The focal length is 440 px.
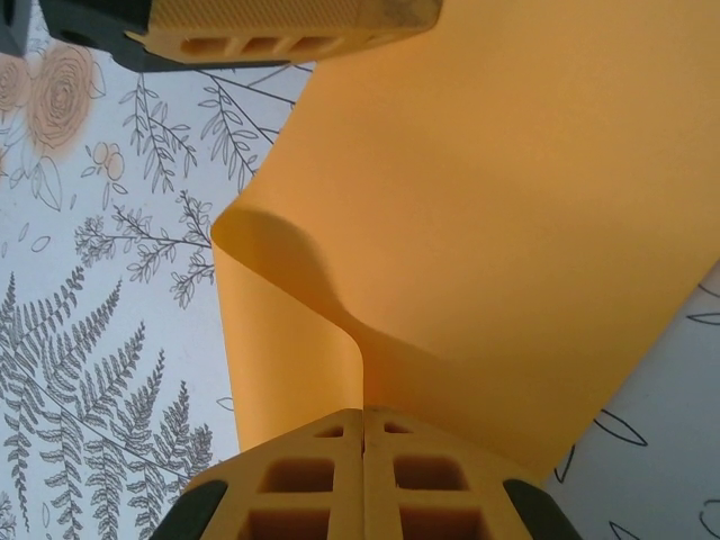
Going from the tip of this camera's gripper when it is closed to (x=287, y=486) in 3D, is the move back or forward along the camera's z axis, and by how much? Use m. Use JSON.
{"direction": "back", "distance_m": 0.020}

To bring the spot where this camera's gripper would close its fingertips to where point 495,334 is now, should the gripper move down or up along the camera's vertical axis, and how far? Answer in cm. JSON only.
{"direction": "up", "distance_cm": 2.1}

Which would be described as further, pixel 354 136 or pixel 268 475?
pixel 354 136

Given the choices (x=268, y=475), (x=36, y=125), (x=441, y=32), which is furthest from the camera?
(x=36, y=125)

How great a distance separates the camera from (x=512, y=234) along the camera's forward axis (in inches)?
3.51

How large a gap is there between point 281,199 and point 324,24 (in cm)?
4.5

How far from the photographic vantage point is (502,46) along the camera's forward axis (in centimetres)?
9.2

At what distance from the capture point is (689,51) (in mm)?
78

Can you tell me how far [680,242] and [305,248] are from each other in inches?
3.08

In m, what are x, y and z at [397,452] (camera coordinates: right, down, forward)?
(0.006, 0.030, 0.072)

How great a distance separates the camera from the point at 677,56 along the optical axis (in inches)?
3.08

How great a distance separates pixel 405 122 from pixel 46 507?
18.1 cm

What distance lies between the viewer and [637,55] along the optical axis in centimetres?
8.1

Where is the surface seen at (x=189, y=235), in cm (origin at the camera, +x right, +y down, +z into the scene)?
(-5.2, -1.0, 13.3)

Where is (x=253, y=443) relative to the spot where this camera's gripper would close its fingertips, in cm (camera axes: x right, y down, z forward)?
(-2.7, 0.9, 1.6)

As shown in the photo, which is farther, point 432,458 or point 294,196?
point 294,196

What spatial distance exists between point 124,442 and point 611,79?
0.540 feet

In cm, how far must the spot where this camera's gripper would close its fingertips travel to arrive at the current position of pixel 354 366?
1.4

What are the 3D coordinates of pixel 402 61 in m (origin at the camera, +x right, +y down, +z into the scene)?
(0.010, -0.048, 0.103)

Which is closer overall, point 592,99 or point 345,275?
point 592,99

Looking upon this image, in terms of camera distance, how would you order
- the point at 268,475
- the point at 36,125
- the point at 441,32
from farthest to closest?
1. the point at 36,125
2. the point at 441,32
3. the point at 268,475

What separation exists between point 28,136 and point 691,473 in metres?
0.23

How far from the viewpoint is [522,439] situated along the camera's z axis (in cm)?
8.6

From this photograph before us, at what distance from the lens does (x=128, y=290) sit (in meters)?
0.14

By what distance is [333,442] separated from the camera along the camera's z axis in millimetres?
76

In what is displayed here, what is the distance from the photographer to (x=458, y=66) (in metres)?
0.10
